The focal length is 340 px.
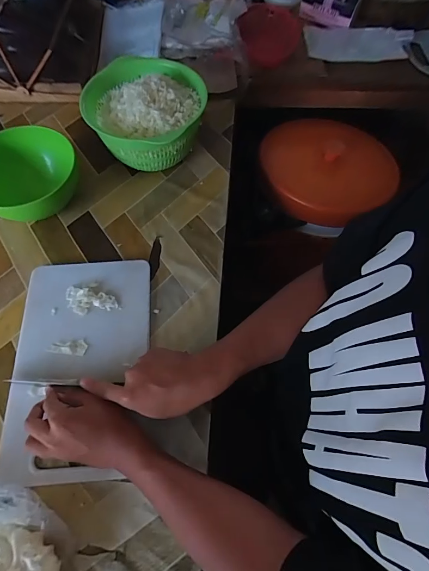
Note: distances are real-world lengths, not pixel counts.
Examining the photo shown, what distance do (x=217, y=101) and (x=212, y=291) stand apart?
472 mm

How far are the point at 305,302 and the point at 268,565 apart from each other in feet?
0.92

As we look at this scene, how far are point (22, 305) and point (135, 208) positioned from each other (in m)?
0.26

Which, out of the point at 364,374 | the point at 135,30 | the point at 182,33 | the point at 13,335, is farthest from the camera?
the point at 135,30

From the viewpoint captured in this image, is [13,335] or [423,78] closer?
[13,335]

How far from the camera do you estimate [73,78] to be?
737mm

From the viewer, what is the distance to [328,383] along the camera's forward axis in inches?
14.53

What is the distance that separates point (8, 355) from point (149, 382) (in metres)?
0.26

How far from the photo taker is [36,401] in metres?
0.49

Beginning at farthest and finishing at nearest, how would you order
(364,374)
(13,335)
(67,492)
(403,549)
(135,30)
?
1. (135,30)
2. (13,335)
3. (67,492)
4. (364,374)
5. (403,549)

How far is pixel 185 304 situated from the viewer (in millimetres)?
562

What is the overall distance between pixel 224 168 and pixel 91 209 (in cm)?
27.6

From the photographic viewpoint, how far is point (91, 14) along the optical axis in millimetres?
867

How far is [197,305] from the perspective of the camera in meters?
0.56

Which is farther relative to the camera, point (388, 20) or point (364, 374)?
point (388, 20)

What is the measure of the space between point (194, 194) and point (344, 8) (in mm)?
687

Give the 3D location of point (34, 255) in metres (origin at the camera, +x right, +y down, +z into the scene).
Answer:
(-0.317, -0.052, 0.606)

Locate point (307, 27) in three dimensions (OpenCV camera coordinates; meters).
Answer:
(0.243, -0.677, 0.900)

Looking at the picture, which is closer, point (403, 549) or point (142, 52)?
point (403, 549)

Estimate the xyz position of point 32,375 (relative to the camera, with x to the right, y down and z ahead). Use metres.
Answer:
(-0.266, 0.132, 0.502)

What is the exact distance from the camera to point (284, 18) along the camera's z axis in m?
0.91

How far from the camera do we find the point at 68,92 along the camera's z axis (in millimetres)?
760

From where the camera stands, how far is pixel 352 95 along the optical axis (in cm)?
84.3
